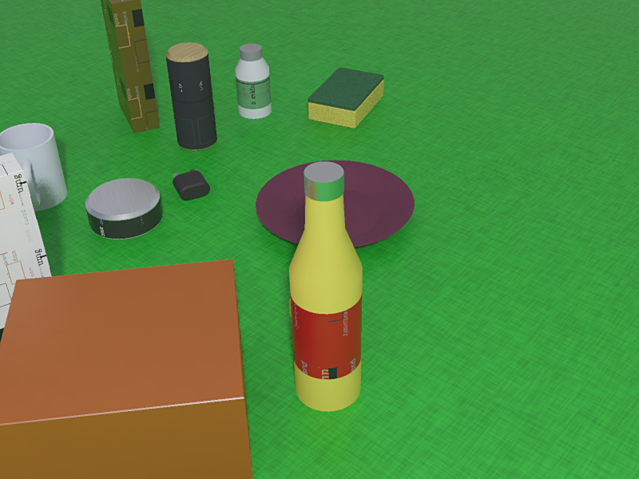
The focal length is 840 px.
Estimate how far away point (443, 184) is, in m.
1.04
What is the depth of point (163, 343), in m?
0.68
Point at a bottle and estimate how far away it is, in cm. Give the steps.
Location: (326, 297)
Edge pixels: (290, 286), (361, 286)
Size in pixels = 361 - 290 = 71 px
Actual size ≈ 5.8 cm
Distance = focal length * actual size / size in pixels = 840 * 5.8 / 71 = 68.6 cm
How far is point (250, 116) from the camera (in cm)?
118.9
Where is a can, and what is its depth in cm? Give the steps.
Location: (192, 96)
Edge pixels: (185, 42), (200, 150)
Size in pixels = sqrt((200 - 185)^2 + (150 - 42)^2) = 109 px
Actual size ≈ 13.9 cm
Distance = focal length * actual size / size in pixels = 840 * 13.9 / 109 = 107.1 cm
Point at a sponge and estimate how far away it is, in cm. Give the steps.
Location: (346, 97)
Edge pixels: (314, 91), (375, 103)
Size in pixels = sqrt((375 - 314)^2 + (103 - 91)^2) = 62 px
Actual size ≈ 9.0 cm
Distance = focal length * actual size / size in pixels = 840 * 9.0 / 62 = 121.9 cm
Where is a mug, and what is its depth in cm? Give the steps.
Location: (37, 162)
Edge pixels: (22, 124), (42, 209)
Size in pixels = sqrt((42 - 22)^2 + (209 - 124)^2) = 87 px
Actual size ≈ 10.5 cm
Distance = focal length * actual size / size in pixels = 840 * 10.5 / 87 = 101.4 cm
